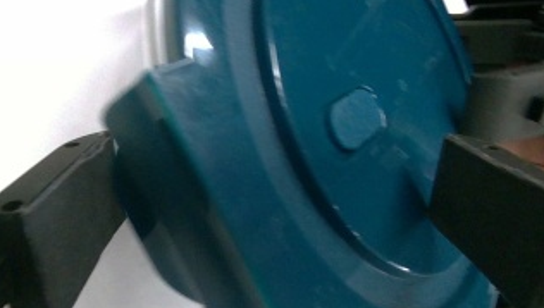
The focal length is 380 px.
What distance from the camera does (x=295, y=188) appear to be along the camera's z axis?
0.228ft

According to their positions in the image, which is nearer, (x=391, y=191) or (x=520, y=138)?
(x=391, y=191)

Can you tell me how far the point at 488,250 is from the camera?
8.1 centimetres

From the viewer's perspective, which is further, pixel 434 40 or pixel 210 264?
pixel 434 40

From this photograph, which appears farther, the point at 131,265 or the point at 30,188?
the point at 131,265

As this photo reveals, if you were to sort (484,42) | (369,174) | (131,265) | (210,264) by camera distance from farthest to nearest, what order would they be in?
(484,42) → (131,265) → (369,174) → (210,264)

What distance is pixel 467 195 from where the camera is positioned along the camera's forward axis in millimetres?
86

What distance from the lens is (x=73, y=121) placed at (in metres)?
0.11

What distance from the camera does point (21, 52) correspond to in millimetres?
107

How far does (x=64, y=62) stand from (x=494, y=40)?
0.19 metres

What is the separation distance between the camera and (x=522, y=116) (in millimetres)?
125

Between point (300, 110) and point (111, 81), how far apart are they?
7.9 cm

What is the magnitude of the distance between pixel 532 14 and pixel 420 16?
0.368ft

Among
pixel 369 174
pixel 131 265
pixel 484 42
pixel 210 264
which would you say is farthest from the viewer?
pixel 484 42

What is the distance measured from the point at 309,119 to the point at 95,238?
0.165 ft

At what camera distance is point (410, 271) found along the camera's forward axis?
0.283ft

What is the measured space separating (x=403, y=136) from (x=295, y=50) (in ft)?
0.13

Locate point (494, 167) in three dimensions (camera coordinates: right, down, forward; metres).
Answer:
(0.045, 0.003, 0.079)

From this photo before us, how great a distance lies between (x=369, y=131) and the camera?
0.09 meters

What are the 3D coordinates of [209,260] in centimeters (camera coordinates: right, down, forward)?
(-1.0, 1.7, 6.0)

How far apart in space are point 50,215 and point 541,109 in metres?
0.14

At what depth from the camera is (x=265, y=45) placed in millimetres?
72

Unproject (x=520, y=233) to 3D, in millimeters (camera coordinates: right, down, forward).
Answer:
(47, 15, 73)
